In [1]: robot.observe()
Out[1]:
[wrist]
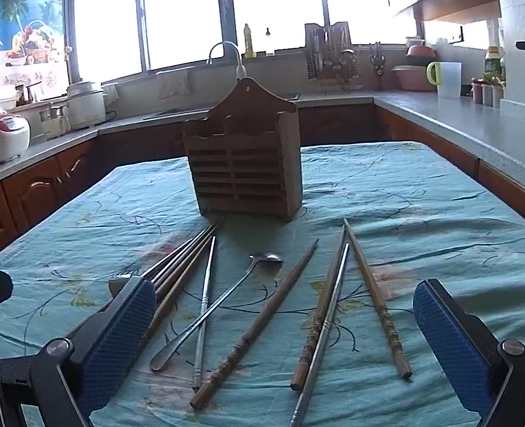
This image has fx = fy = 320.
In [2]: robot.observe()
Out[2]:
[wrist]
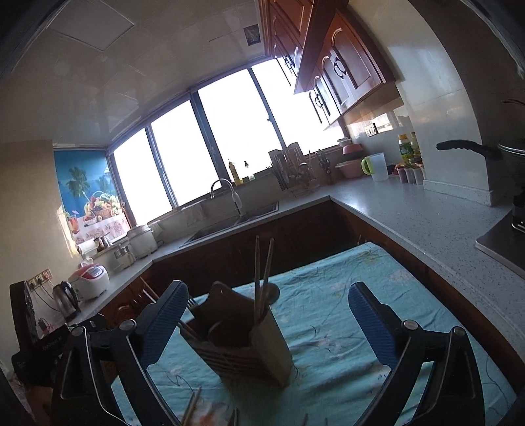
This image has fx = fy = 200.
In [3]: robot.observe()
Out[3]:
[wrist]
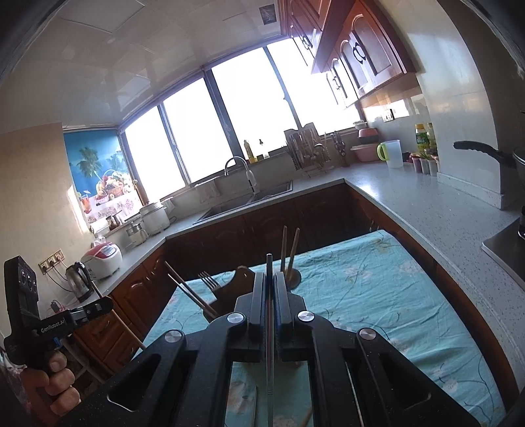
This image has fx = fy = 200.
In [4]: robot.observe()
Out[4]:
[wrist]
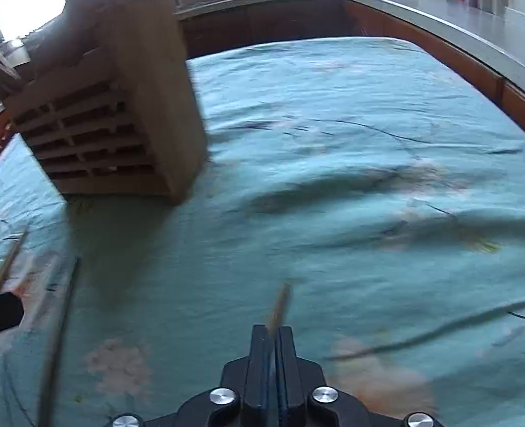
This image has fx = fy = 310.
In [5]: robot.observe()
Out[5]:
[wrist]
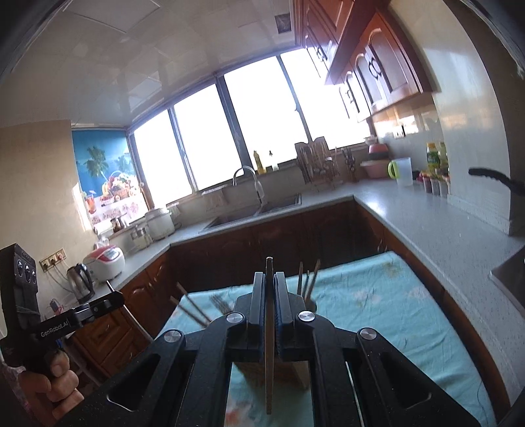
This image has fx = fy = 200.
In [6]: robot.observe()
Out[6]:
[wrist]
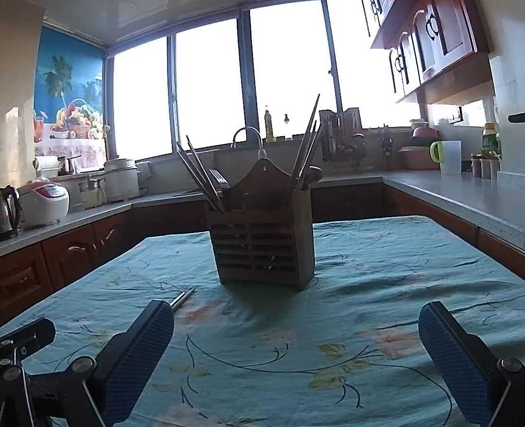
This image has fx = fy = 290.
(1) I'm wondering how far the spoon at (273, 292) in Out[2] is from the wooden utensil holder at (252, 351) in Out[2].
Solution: ~9 cm
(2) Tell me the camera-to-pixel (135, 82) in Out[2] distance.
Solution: ~113 cm
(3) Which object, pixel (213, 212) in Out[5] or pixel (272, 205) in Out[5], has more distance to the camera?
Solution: Pixel (213, 212) in Out[5]
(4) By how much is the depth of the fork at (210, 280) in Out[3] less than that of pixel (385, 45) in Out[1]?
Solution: 120 cm
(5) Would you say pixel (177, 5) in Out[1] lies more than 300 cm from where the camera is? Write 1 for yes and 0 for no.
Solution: 0
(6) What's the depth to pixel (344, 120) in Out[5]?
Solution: ~157 cm
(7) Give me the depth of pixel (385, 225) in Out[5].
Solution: ~69 cm
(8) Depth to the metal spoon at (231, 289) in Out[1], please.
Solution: ~29 cm
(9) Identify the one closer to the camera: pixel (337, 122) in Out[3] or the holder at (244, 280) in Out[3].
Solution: The holder at (244, 280) in Out[3]
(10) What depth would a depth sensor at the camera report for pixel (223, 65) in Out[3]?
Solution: ~157 cm
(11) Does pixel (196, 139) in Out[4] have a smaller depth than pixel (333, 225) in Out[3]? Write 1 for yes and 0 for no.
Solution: 1
